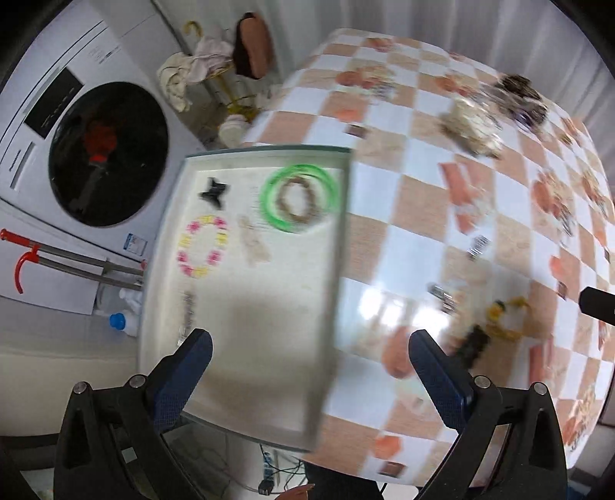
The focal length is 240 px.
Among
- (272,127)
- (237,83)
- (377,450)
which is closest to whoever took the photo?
(377,450)

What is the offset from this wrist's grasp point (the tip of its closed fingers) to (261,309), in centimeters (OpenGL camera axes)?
(-4.8, -1.0, -9.5)

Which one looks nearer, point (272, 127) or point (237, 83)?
point (272, 127)

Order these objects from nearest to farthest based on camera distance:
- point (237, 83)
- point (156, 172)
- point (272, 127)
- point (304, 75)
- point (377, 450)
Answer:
point (377, 450) → point (272, 127) → point (304, 75) → point (156, 172) → point (237, 83)

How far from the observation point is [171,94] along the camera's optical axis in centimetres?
57.8

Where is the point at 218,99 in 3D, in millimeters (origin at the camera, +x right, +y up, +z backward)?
(-548, 981, -1098)

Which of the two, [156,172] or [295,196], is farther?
[156,172]

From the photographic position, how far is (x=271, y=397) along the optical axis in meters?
0.205

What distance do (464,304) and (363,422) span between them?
0.154m

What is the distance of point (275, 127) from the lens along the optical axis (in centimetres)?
28.7

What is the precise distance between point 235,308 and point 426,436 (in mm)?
242

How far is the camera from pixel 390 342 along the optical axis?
20.6 centimetres

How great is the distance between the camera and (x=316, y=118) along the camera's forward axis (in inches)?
11.10

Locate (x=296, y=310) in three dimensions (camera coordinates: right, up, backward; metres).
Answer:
(-0.013, -0.045, -0.221)

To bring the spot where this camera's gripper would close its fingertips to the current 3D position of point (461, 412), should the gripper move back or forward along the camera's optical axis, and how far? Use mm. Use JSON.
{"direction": "back", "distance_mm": 75}

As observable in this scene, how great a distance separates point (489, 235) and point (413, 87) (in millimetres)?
267

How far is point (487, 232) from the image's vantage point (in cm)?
21.4

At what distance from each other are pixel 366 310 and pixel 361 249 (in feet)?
0.200

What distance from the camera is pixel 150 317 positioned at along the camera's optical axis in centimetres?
22.7

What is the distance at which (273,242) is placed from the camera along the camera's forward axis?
0.240 m

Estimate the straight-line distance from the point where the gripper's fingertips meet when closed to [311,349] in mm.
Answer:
93

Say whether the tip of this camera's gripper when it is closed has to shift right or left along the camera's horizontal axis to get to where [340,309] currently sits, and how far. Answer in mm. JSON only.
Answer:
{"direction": "right", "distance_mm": 29}

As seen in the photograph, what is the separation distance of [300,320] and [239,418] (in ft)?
0.418

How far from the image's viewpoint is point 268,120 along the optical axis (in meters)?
0.294

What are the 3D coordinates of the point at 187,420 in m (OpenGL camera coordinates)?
(-0.516, -0.663, -0.733)

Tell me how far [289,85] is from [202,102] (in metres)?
1.077

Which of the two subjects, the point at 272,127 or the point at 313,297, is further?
the point at 272,127
